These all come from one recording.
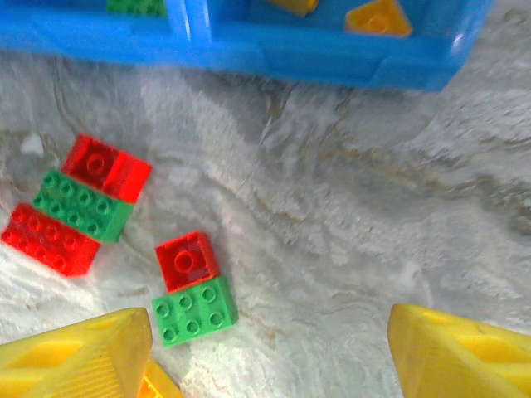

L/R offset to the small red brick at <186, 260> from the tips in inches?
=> 2.1 in to the left
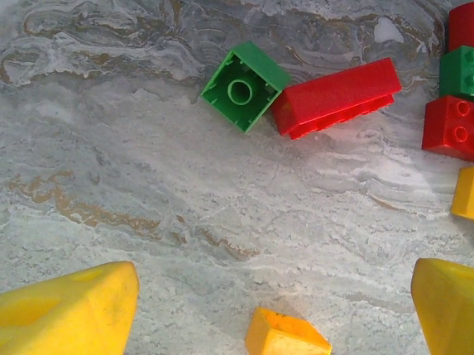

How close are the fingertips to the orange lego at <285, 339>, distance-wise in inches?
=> 2.7 in
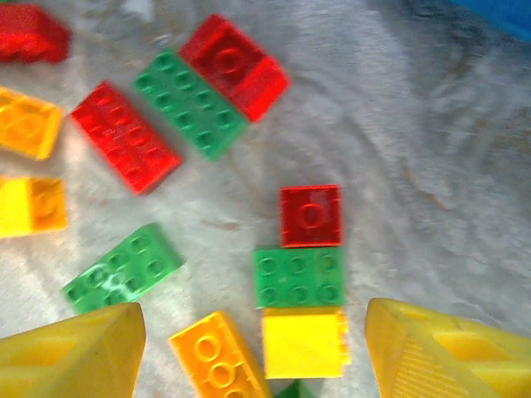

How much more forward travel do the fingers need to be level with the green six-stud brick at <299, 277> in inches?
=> 3.0 in
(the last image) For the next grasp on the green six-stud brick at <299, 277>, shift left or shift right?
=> Right
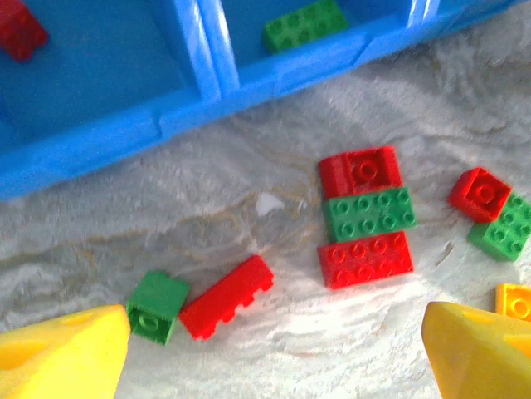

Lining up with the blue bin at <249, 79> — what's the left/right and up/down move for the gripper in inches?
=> 0.6 in to the left; 2.0 in up
